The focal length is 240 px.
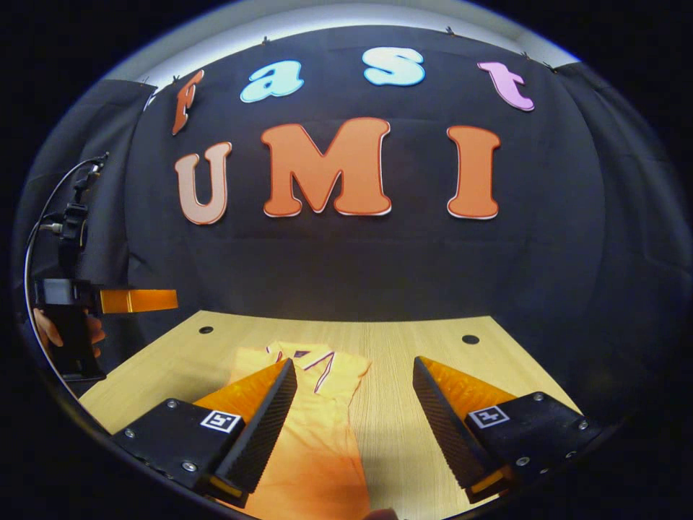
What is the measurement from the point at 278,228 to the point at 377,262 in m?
0.30

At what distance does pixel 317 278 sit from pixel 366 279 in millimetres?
142

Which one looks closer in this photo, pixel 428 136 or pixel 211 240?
pixel 428 136

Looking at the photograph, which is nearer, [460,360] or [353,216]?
[460,360]

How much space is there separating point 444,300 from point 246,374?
0.60 meters

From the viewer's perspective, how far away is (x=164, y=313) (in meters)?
0.60

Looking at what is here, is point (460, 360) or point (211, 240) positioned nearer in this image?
point (460, 360)

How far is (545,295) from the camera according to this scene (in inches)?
23.99

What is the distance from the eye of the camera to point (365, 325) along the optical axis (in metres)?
0.69

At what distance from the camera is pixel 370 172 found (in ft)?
1.81

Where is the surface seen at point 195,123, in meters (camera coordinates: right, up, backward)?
(-0.516, 0.534, -0.530)

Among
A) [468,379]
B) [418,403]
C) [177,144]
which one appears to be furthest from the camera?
[177,144]

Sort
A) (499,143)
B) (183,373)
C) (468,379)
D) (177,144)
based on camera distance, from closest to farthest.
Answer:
(468,379)
(183,373)
(499,143)
(177,144)

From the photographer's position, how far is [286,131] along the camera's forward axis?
52.7cm

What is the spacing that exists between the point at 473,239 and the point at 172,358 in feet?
3.00

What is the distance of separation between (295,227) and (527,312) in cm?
86.9

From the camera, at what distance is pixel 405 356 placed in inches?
20.06

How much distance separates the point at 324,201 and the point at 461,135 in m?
0.43

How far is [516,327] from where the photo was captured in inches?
26.40

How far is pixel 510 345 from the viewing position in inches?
18.58

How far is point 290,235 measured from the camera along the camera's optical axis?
2.088 ft

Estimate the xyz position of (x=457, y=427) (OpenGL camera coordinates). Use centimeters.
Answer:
(4.4, -7.5, -6.1)

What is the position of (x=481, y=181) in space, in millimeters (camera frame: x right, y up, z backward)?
(365, 244, -522)
